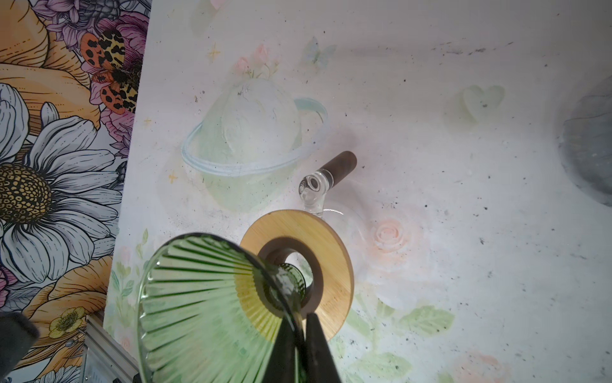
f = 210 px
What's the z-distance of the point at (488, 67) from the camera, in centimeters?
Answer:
21.4 cm or so.
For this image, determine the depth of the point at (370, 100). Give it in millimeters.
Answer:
The camera is 260 mm from the point at (370, 100).
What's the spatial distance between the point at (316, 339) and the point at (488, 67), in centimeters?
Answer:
I'd say 28.5 cm.
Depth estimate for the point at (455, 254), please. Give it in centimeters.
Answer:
It's roughly 22.2 cm from the lens.
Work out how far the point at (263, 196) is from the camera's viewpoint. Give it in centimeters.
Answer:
Roughly 32.0 cm.
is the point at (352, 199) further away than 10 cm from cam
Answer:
Yes
